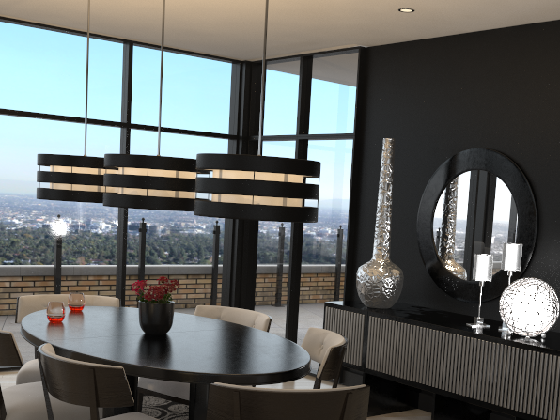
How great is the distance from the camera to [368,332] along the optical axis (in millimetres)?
5675

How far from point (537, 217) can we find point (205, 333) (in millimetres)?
2323

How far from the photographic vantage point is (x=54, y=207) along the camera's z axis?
6938 mm

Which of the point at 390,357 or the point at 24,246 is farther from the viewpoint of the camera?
the point at 24,246

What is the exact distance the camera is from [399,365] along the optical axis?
542cm

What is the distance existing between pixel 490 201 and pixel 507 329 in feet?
3.11

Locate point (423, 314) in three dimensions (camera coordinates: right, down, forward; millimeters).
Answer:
(994, 722, 5669)

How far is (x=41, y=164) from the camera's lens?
4922mm

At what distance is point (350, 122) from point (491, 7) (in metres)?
1.93

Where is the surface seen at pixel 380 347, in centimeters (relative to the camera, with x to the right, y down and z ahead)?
(68, 94, 558)

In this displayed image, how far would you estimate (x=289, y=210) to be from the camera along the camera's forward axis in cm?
343

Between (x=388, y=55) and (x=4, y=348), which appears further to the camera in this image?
(x=388, y=55)

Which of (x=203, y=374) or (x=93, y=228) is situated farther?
(x=93, y=228)

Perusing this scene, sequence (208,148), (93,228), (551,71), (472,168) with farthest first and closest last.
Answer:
(208,148) → (93,228) → (472,168) → (551,71)

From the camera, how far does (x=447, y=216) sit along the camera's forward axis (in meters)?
5.91

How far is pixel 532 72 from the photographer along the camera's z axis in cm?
541

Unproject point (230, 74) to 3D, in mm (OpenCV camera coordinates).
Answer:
(-445, -1233, 7864)

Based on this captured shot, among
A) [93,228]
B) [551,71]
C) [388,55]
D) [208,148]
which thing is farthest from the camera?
[208,148]

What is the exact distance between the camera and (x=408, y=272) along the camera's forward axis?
6.23 metres

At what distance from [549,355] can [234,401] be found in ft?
7.23

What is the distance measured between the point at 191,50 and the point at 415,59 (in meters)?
2.22

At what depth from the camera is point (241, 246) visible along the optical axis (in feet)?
25.8

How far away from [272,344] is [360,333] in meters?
1.68
